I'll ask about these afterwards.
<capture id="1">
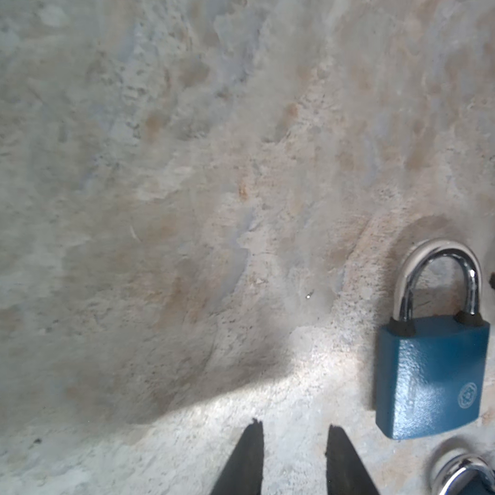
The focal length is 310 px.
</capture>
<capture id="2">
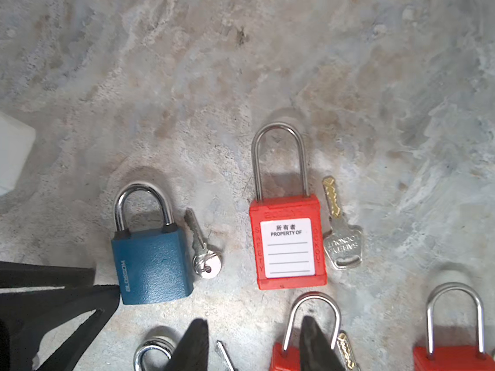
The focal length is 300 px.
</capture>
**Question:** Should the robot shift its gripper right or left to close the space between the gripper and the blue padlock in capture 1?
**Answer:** right

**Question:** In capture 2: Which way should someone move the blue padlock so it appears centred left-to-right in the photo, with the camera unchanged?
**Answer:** right

